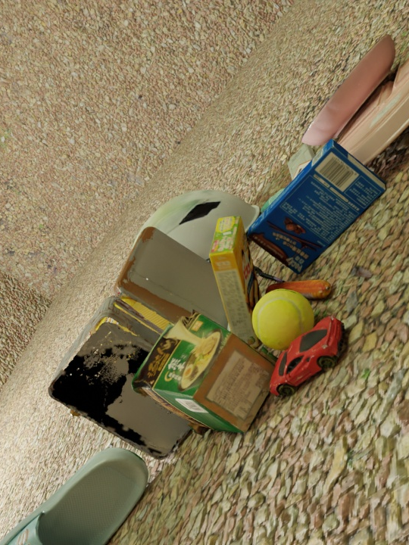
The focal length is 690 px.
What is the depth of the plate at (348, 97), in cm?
100.6
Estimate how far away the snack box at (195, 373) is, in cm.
75.3
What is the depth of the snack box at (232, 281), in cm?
84.1
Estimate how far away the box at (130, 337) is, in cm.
88.4
